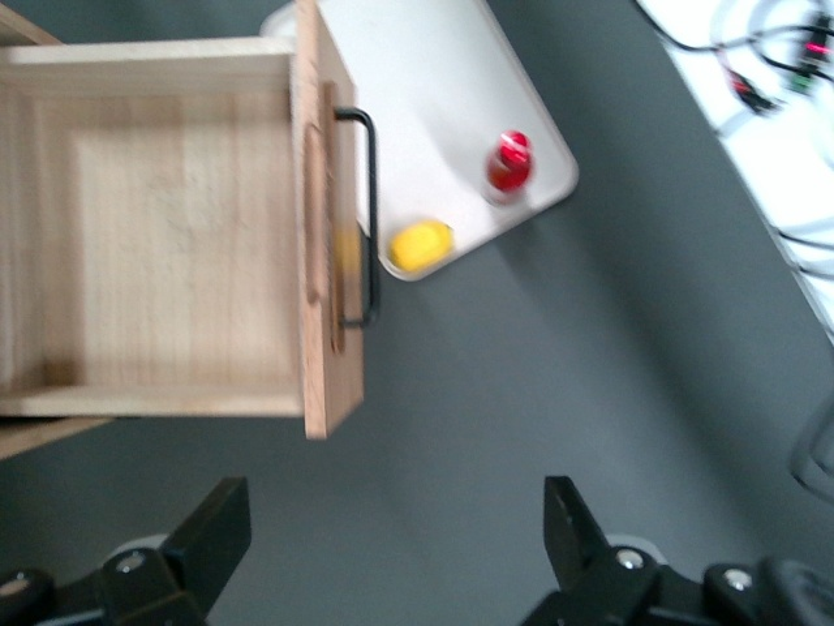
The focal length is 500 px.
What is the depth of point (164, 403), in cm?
35.7
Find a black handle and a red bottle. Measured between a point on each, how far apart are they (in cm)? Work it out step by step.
Black handle: at (345, 114), depth: about 35.6 cm
Red bottle: at (511, 159), depth: about 51.2 cm
Offset in the image plane: about 14.6 cm
Depth offset = 51.2 - 35.6 = 15.6 cm
Straight-line distance = sqrt(offset in the image plane^2 + depth offset^2) = sqrt(14.6^2 + 15.6^2) = 21.4 cm
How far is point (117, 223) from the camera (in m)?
0.425
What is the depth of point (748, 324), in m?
0.620
